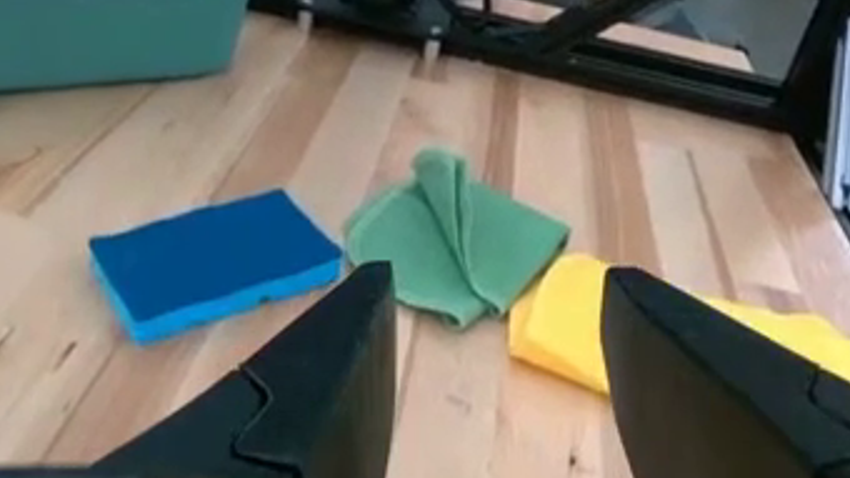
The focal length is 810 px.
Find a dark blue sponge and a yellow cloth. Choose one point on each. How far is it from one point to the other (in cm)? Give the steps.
Dark blue sponge: at (238, 254), depth ≈ 40.8 cm
Yellow cloth: at (556, 326), depth ≈ 41.5 cm
Offset across the image ≈ 16.5 cm
Depth offset = 41.5 − 40.8 = 0.7 cm
Straight-line distance = √(offset across the image² + depth offset²) = √(16.5² + 0.7²) = 16.5 cm
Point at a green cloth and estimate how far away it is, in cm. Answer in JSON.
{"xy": [466, 241], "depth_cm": 44.8}
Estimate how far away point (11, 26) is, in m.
0.501
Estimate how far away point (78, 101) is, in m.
0.542
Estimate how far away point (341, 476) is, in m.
0.069
